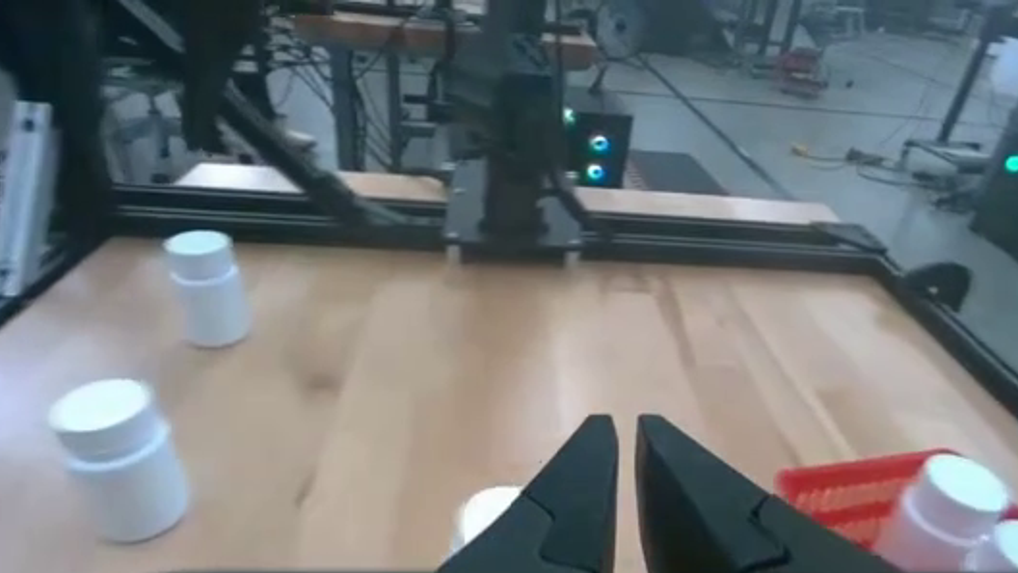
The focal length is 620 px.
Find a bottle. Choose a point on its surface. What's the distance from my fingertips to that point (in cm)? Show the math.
Where the fingertips would meet: pixel (632, 453), depth ≈ 10.9 cm
Bottle: pixel (207, 278), depth ≈ 40.0 cm
Ahead = object depth - fingertip depth = 40.0 - 10.9 = 29.1 cm
Right of the fingertips ≈ -24.7 cm
Down from the fingertips ≈ -6.3 cm
Total distance = √(ahead² + right² + down²) = √(29.1² + (-24.7)² + (-6.3)²) = 38.7 cm
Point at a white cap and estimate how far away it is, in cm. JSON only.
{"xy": [107, 421], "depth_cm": 26.3}
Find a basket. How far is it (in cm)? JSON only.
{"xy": [845, 492], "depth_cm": 31.5}
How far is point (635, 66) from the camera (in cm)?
476.7
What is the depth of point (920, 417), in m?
0.447
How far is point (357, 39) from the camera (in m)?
1.714
